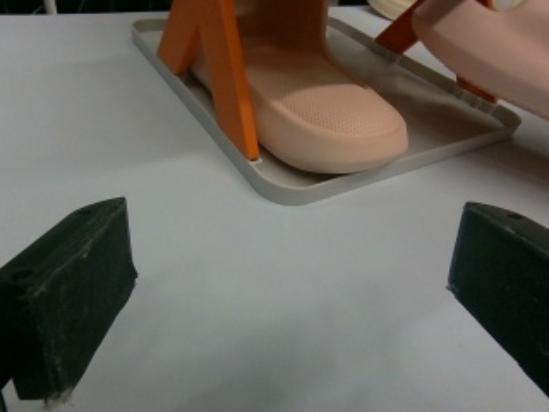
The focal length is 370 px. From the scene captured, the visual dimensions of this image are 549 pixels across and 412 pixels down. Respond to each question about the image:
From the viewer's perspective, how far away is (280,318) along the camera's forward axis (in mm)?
149

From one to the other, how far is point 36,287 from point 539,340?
9.4cm

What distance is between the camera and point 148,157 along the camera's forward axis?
8.20 inches

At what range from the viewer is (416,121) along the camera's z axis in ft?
0.948

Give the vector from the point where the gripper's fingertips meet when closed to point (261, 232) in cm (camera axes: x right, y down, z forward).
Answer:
(-1.1, 0.5, 6.8)

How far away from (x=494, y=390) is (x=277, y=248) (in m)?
0.101

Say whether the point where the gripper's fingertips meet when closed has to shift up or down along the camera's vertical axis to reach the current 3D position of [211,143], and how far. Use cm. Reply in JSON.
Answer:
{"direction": "up", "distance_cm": 4.6}

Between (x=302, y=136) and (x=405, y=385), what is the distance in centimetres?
12.2

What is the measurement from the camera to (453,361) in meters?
0.148

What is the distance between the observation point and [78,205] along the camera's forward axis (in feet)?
0.569

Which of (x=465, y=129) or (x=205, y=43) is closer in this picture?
(x=205, y=43)

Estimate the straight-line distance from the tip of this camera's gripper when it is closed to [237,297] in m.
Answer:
0.053

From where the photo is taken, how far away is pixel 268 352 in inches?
5.41

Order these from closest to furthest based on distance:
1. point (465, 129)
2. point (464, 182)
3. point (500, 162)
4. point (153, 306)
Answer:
point (153, 306), point (464, 182), point (500, 162), point (465, 129)

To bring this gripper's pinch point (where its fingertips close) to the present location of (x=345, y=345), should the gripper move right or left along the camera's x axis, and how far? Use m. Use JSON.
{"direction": "right", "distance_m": 0.023}

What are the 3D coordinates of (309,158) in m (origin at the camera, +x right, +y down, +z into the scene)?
(0.018, -0.025, 0.197)

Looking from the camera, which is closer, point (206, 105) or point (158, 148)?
point (158, 148)

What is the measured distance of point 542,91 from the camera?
205mm

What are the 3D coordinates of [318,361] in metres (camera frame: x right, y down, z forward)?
(0.016, 0.058, 0.139)

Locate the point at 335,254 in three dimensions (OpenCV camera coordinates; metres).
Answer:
(0.029, 0.023, 0.178)

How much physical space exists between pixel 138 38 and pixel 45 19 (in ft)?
0.334

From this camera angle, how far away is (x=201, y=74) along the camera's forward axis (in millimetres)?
247

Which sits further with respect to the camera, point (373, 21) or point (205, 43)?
point (373, 21)

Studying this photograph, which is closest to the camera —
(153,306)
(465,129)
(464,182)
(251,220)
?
(153,306)

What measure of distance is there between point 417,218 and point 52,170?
197 mm

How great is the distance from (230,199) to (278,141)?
0.041 m

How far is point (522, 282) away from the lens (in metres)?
0.079
